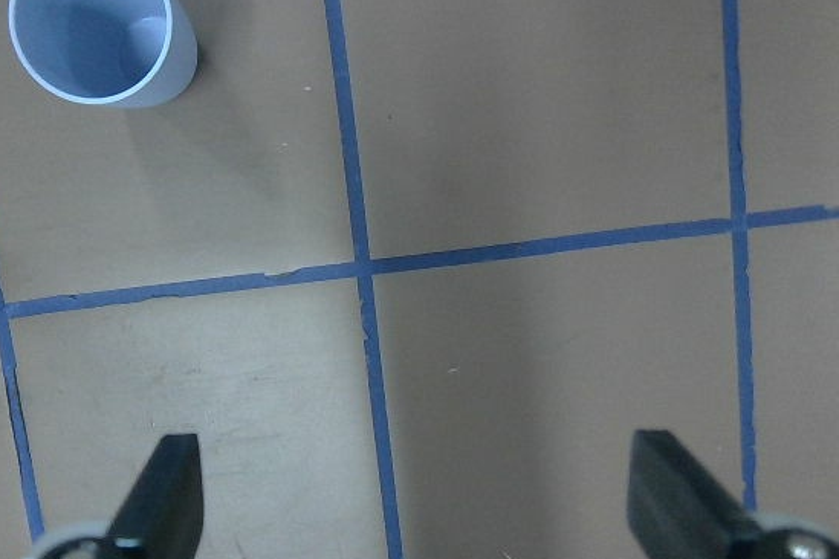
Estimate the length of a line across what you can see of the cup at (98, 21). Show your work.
Actual size ≈ 8.7 cm
Opposite edges: (9, 21), (188, 21)
Size in pixels = 188 − 9 = 179 px
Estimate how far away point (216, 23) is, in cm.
43.7
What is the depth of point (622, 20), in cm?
43.3
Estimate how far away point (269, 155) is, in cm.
44.6
